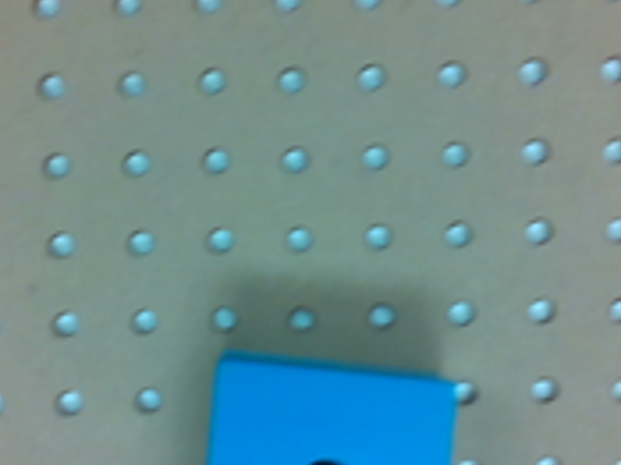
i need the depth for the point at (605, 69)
348 millimeters
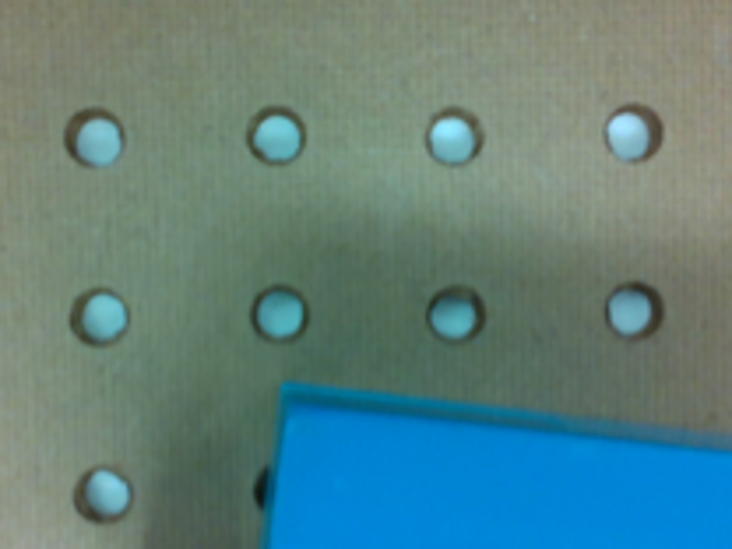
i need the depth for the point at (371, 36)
153 millimeters
